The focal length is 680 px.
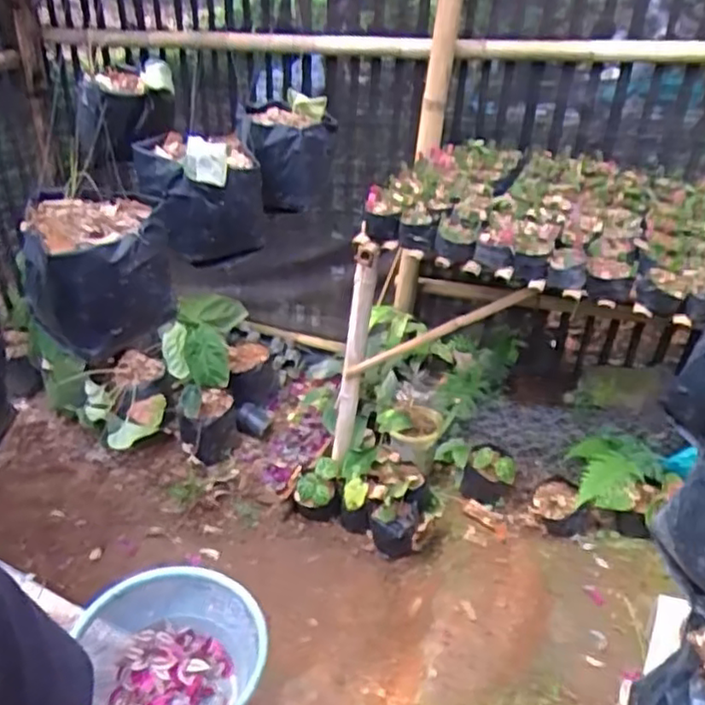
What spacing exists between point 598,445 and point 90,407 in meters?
1.836

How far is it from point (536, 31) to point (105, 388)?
2061mm

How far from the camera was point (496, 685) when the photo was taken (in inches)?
69.30

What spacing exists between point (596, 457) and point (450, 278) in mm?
875

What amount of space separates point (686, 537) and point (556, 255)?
1240mm

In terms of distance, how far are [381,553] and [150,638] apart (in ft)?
3.422

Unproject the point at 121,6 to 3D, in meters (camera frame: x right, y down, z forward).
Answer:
(-0.861, -1.290, 2.554)

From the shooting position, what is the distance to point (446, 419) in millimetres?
2555

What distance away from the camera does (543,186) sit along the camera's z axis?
203.8 cm

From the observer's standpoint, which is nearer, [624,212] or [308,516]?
[624,212]

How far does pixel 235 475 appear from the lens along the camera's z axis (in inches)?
97.47

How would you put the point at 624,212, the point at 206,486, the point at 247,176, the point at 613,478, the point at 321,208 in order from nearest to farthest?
the point at 247,176 → the point at 624,212 → the point at 613,478 → the point at 206,486 → the point at 321,208

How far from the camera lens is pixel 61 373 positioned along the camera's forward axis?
8.479 feet

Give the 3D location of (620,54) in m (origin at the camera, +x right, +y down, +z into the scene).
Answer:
(0.744, -0.829, 1.904)

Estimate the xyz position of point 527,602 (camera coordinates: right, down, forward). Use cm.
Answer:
(51.4, 73.5, 201.8)

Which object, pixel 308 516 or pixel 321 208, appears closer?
pixel 308 516

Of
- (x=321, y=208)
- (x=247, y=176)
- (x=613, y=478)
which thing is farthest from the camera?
(x=321, y=208)

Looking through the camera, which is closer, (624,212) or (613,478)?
(624,212)

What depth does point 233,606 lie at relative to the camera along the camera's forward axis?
1.396m

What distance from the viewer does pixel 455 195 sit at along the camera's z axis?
6.341 feet

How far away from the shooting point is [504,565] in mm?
2155

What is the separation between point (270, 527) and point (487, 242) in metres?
1.263

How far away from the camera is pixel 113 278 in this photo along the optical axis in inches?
27.07
